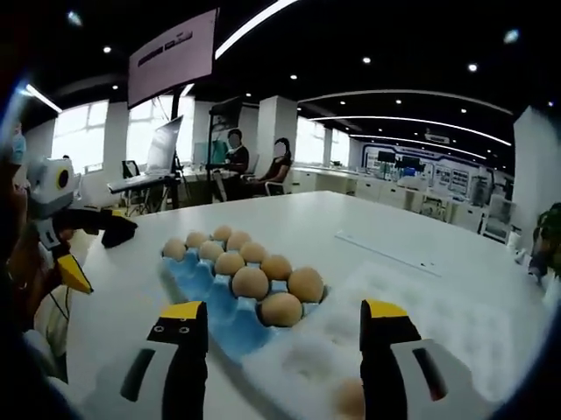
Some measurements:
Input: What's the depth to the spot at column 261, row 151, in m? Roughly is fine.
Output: around 4.6 metres
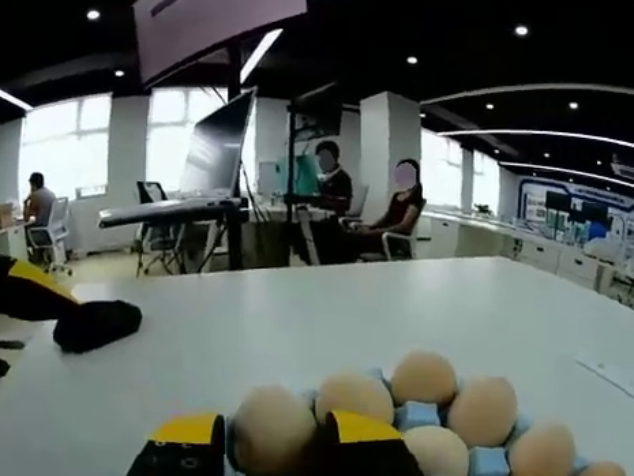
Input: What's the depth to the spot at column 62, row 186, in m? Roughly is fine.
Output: around 3.2 metres
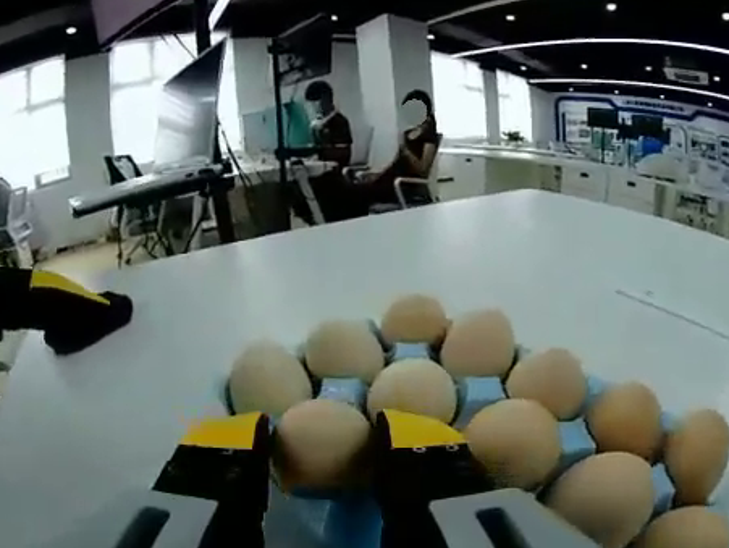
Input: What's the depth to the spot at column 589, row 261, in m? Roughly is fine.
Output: around 0.4 metres
